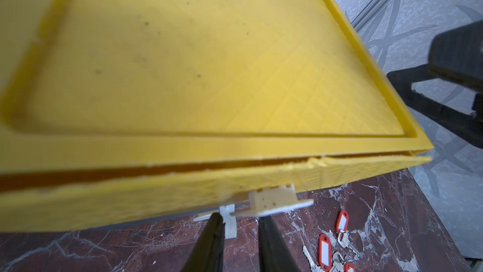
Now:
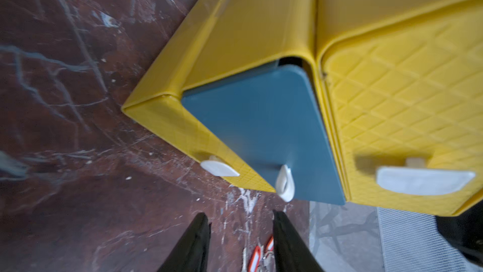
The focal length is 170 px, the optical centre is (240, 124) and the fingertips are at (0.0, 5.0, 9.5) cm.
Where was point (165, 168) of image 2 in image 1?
[179, 236]
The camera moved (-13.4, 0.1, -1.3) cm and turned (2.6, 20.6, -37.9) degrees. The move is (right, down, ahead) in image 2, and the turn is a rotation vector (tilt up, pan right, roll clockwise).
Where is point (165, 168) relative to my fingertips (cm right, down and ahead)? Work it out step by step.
In image 1: (179, 236)
Lens distortion: small
With the camera's turn undone = (179, 236) rotated by (-2.6, -20.6, 37.9) degrees = (7, 178)
Disparity in x = 7 − 165 = -158 px
Pixels from centre = 7 − 240 = -233 px
Depth = (focal length × move right − pixels from centre × move ahead) / disparity = (170 × (-13.4) − (-233) × (-1.3)) / (-158) = (-2278 − 302.9) / (-158) = -2580.9 / (-158) = 16.3 cm
Right of the camera ≈ -7.2 cm
Down from the camera ≈ 3.9 cm
From the fingertips = (right, down, depth) − fingertips = (-7.2, 3.9, 16.3) − (0.0, 5.0, 9.5) = (-7.2, -1.1, 6.8) cm
If I closed now, would that point be between the fingertips? no
